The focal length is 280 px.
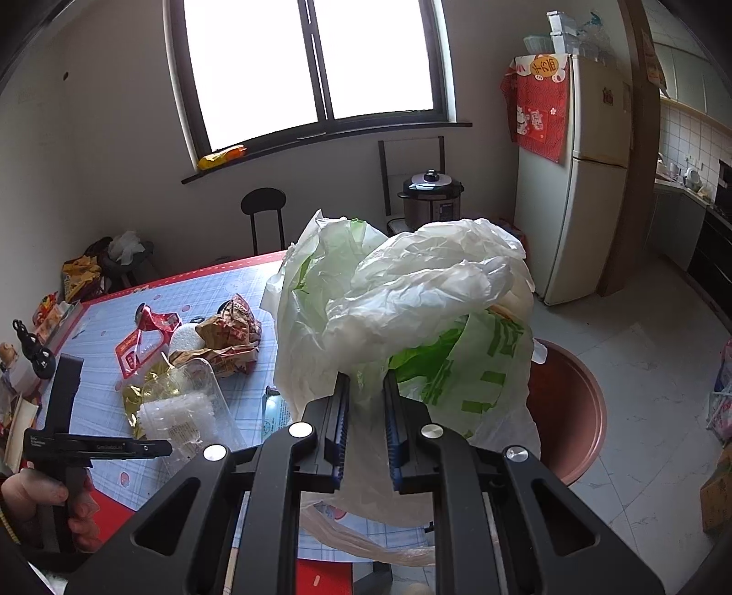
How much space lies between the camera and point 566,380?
0.370 metres

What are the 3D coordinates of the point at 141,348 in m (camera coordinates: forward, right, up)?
(0.432, -0.451, -0.090)

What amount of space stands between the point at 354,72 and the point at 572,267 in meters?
1.572

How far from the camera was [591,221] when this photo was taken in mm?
1033

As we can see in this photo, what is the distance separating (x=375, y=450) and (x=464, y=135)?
5.399ft

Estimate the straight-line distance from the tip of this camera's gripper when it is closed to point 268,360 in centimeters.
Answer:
33.3

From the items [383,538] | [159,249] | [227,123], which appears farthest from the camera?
[159,249]

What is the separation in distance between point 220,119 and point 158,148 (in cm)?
37.6

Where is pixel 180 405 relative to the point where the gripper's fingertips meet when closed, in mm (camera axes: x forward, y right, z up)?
(157, -236, -93)

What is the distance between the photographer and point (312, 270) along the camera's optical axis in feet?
0.441

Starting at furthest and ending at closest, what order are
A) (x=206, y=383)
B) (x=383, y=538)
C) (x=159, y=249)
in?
(x=159, y=249) > (x=206, y=383) > (x=383, y=538)

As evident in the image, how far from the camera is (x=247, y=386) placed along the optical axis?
1.261 ft

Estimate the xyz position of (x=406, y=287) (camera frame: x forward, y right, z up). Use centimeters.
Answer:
(11.1, 1.6, 0.7)

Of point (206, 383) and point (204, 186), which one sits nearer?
point (206, 383)

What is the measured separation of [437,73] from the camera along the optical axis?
46.10 inches

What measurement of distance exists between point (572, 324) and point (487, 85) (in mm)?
1420

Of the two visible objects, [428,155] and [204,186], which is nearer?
[204,186]

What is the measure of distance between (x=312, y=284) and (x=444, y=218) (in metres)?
1.172

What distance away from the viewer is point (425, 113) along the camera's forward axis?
1332 millimetres

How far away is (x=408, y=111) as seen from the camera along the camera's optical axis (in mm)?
1314

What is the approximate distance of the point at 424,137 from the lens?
4.219 feet

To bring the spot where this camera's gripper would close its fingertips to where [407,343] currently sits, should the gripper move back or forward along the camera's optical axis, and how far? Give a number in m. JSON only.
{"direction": "back", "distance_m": 0.026}

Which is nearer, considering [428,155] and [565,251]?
[565,251]

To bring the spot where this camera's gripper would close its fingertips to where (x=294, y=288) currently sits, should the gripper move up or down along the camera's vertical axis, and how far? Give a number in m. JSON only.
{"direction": "up", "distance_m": 0.044}

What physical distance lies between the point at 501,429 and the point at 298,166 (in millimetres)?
1444

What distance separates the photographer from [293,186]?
134.1cm

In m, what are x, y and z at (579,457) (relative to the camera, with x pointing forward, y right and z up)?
(0.267, 0.306, -0.216)
